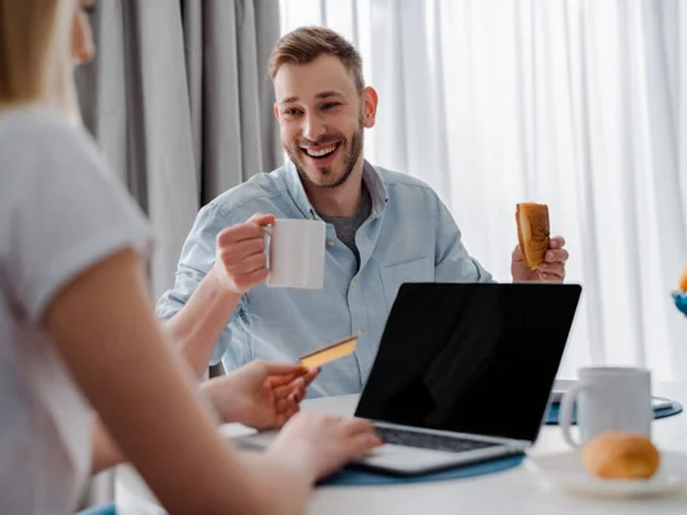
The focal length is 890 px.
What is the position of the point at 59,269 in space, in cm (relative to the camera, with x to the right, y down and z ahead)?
(-19, 1, 60)

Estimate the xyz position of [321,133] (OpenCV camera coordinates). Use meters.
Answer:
(-0.06, -0.32, 2.26)

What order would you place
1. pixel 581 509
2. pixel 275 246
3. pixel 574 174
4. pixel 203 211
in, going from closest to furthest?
pixel 581 509
pixel 275 246
pixel 203 211
pixel 574 174

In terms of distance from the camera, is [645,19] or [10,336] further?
[645,19]

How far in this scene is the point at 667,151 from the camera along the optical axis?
346 cm

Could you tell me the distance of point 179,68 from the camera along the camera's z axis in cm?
273

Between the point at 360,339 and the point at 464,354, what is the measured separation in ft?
2.74

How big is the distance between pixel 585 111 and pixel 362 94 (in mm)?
1342

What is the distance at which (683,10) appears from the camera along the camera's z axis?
351 centimetres

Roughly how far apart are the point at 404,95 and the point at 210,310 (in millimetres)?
1786

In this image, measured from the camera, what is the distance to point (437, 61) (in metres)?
3.27

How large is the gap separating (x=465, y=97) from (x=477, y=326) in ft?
7.25

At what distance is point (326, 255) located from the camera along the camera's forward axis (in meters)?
2.12

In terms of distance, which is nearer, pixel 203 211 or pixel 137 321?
pixel 137 321

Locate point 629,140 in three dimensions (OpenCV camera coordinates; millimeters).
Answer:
(1119, -456, 3456)

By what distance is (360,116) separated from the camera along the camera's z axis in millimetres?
2377

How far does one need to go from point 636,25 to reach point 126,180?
207 centimetres

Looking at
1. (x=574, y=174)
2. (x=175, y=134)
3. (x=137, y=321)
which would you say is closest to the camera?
(x=137, y=321)

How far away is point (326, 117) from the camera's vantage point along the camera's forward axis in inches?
90.0

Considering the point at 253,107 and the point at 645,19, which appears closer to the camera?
the point at 253,107

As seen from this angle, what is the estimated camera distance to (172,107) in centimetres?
272

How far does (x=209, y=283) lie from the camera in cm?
168

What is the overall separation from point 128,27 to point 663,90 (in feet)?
6.71
